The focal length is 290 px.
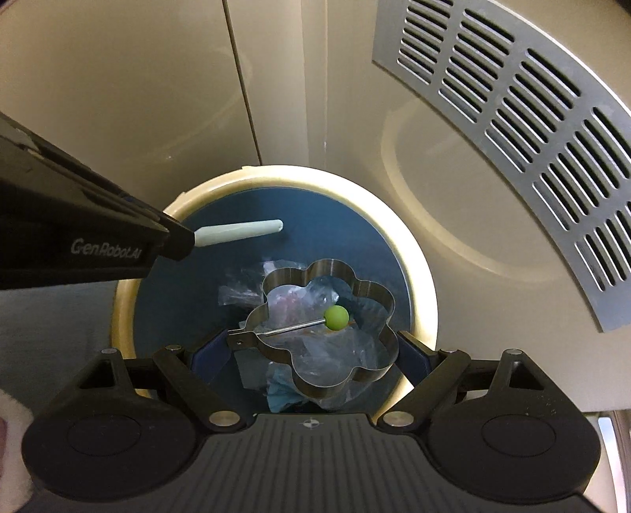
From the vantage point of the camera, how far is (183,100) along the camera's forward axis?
0.199 metres

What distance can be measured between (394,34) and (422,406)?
7.65 inches

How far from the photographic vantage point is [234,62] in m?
0.198

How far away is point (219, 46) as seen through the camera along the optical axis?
17.6 cm

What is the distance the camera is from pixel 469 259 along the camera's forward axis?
0.197m

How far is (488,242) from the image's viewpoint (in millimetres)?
170

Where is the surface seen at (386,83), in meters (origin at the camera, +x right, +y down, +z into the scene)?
(0.049, -0.130, 0.175)

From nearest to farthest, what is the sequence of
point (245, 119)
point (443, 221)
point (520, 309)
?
1. point (520, 309)
2. point (443, 221)
3. point (245, 119)

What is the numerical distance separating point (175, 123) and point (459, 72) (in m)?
0.219

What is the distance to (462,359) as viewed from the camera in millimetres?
85

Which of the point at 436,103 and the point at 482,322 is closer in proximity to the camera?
the point at 436,103

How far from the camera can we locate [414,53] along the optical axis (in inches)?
5.32

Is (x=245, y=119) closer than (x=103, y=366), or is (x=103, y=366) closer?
(x=103, y=366)

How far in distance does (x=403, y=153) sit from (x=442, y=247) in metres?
0.080

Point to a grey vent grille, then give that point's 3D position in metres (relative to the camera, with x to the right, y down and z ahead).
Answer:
(513, 118), at (0.095, -0.072, 0.107)

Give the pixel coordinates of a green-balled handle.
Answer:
[336,318]

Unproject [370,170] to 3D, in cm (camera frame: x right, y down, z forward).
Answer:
(4.9, -9.1, 26.3)

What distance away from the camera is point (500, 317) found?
0.188 meters

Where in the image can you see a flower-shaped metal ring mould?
[371,300]

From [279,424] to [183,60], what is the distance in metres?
0.238
